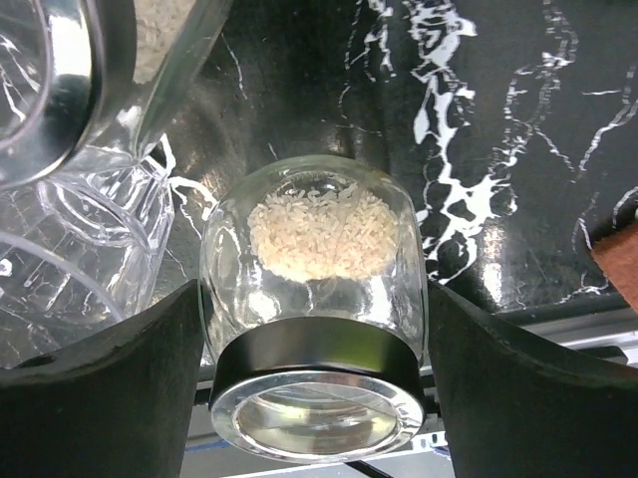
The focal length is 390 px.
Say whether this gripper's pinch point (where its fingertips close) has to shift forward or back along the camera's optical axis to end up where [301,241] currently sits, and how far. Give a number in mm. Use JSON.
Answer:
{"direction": "back", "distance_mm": 31}

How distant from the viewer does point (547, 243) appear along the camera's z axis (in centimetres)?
22.5

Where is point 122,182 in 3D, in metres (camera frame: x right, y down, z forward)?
(-0.088, -0.027, 0.170)

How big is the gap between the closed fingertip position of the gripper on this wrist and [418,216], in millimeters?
87

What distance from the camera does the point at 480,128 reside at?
18.2 centimetres

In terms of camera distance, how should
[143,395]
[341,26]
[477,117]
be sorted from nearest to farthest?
[143,395]
[341,26]
[477,117]

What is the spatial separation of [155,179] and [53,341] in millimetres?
157

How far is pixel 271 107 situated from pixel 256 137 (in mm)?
16

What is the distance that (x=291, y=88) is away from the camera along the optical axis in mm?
168

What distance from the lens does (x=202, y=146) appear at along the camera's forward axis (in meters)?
0.18

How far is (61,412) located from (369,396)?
7.4 centimetres

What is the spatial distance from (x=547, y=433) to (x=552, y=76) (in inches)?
6.25

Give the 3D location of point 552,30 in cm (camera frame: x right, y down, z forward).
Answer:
(9.4, -8.7, 15.8)

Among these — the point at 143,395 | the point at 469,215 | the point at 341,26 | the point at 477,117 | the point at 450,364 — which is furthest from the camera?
the point at 469,215

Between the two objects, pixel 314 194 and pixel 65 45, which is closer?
pixel 65 45

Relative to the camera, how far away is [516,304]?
25.4 centimetres

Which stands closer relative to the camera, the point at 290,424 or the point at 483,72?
the point at 290,424

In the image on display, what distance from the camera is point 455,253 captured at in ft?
0.74

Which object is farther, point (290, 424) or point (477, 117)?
point (477, 117)

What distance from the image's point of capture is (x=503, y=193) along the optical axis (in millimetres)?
203

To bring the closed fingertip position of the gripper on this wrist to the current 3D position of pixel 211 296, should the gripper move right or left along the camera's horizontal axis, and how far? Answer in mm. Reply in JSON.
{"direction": "left", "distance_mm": 35}

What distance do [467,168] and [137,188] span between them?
15.7cm

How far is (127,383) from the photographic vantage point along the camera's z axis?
84 millimetres

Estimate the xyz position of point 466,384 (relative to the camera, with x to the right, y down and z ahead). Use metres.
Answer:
(0.039, 0.039, 0.106)

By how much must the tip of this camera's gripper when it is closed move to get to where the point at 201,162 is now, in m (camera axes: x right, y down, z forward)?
(-0.056, -0.058, 0.037)

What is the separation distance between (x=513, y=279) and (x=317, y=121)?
15.7 centimetres

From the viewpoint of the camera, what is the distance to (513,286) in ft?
0.80
